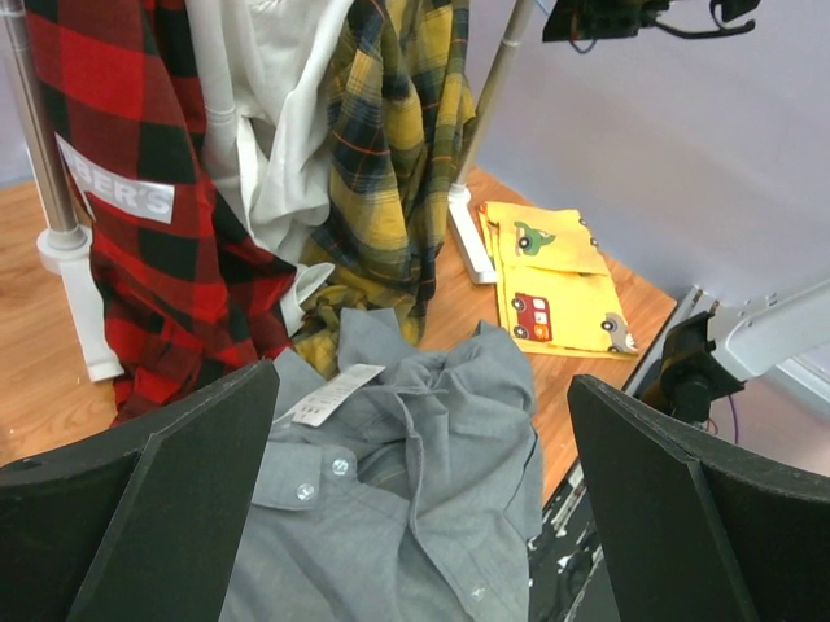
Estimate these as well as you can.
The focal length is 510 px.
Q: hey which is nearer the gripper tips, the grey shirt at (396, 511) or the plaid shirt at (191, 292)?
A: the grey shirt
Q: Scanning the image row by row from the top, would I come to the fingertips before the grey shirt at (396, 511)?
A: yes
